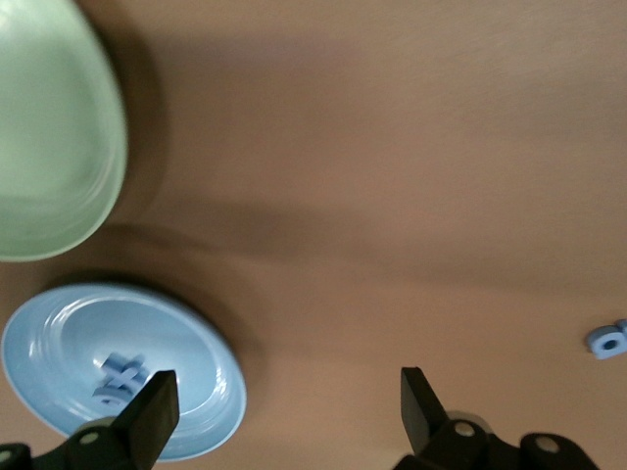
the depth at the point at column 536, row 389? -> 31.7 cm.
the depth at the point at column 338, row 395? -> 33.3 cm.
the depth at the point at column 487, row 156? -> 23.3 cm.
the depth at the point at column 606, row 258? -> 25.8 cm.
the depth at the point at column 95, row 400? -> 34.4 cm.
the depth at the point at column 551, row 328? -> 28.7 cm.
